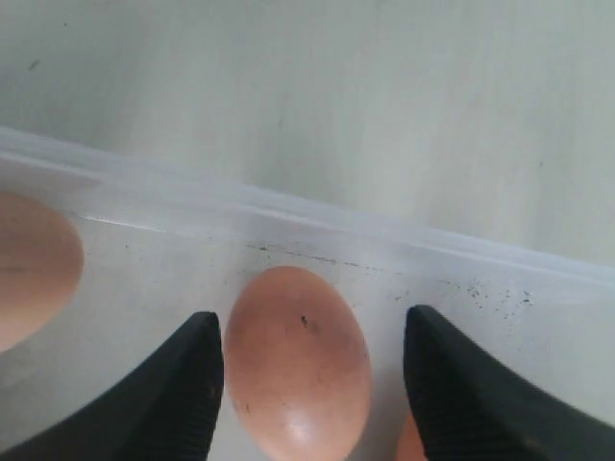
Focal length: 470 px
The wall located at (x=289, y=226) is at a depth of 7.0 in.
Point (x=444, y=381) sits 3.6 in from the camera.
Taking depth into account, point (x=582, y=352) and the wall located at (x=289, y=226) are 6.3 in apart.
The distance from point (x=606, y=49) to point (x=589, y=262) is 4.7 in.
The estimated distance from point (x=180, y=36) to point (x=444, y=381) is 5.6 in.
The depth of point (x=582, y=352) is 9.0 in.
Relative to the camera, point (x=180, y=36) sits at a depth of 6.7 in.
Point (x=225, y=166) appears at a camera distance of 6.7 in.
